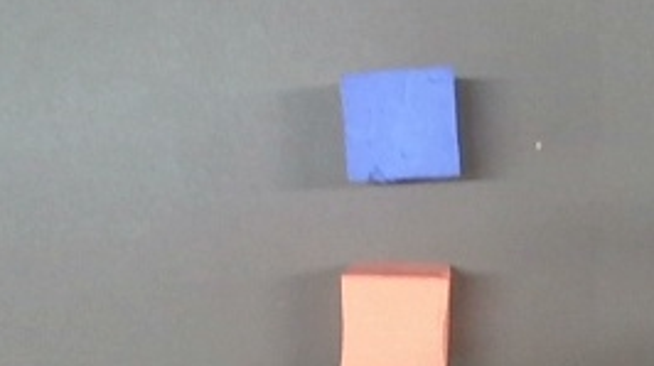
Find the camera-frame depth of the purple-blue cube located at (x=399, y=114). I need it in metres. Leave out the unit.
0.518
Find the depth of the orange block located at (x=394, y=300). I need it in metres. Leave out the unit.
0.523
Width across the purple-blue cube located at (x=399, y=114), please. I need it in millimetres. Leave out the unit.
61
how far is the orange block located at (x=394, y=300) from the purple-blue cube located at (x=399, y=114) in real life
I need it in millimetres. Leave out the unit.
102
